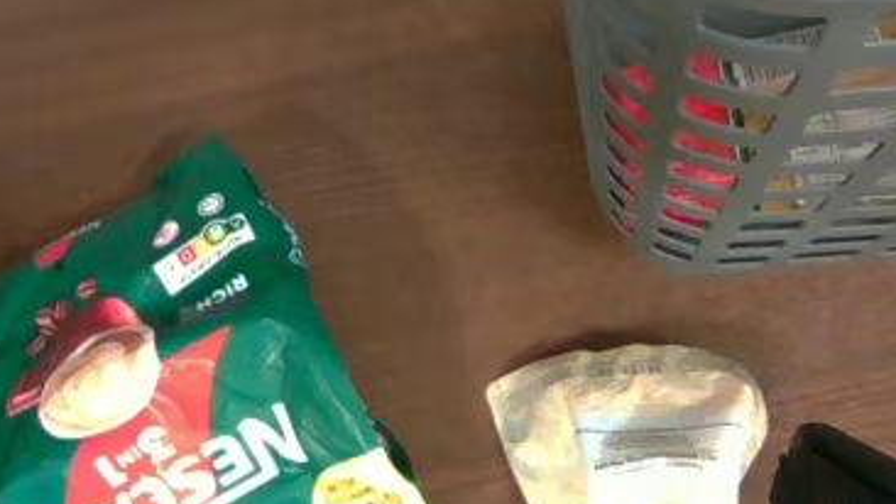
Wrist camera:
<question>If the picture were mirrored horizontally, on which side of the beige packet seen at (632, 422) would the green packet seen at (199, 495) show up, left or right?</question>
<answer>right</answer>
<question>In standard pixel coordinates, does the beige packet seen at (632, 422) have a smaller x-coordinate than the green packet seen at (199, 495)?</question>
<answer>no</answer>
